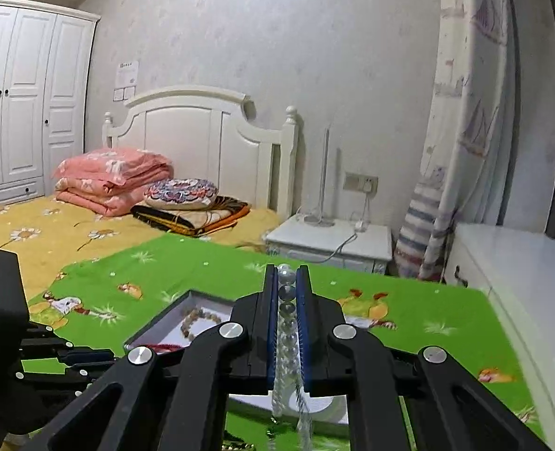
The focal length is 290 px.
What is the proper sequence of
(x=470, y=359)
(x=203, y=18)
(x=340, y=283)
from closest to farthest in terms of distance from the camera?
(x=470, y=359), (x=340, y=283), (x=203, y=18)

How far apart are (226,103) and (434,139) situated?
1110 millimetres

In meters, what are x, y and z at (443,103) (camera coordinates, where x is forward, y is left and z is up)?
(0.939, -0.662, 0.472)

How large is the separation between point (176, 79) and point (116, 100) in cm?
67.2

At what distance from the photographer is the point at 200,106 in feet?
5.172

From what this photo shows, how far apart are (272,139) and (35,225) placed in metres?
1.355

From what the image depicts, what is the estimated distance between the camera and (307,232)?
51.07 inches

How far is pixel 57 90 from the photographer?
171.0 cm

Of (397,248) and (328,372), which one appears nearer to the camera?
(328,372)

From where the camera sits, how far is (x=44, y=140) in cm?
174.0

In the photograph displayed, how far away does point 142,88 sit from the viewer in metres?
1.771

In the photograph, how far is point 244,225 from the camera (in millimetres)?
1361

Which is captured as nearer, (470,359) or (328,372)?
(328,372)

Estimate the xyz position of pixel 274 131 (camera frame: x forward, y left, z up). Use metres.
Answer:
(1.458, 0.016, 0.486)

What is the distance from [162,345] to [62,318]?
195 mm

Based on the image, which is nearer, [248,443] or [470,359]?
[248,443]

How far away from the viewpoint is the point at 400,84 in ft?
4.005

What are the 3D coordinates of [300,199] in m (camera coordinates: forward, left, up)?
(1.561, -0.122, 0.142)

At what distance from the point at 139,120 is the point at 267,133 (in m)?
0.999

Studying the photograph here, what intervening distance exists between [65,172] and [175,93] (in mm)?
885

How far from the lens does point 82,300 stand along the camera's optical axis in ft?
1.388

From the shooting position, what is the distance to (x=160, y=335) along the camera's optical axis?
0.375 metres

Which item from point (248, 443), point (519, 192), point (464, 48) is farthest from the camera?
point (464, 48)
